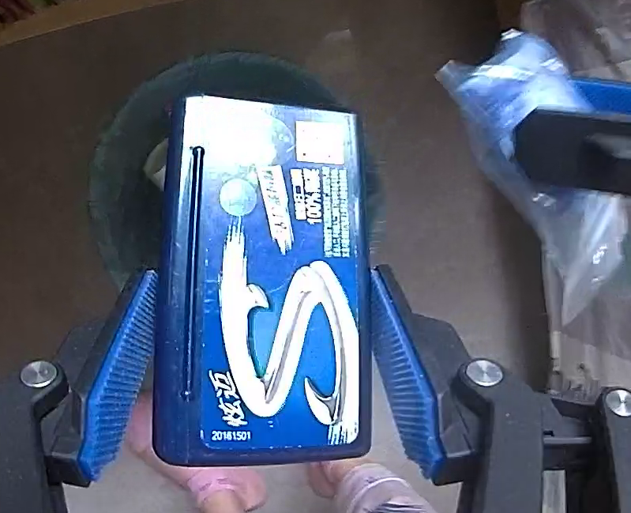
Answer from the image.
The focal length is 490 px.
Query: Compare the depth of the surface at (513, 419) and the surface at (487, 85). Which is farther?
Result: The surface at (487, 85).
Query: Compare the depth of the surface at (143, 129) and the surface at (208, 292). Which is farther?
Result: The surface at (143, 129).
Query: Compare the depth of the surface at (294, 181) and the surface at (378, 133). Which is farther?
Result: The surface at (378, 133).
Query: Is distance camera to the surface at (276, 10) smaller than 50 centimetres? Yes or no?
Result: No.
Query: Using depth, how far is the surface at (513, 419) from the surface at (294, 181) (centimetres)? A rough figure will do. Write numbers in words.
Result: Seven centimetres.
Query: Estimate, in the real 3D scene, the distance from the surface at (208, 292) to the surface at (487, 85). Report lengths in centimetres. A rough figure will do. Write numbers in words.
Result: Eight centimetres.
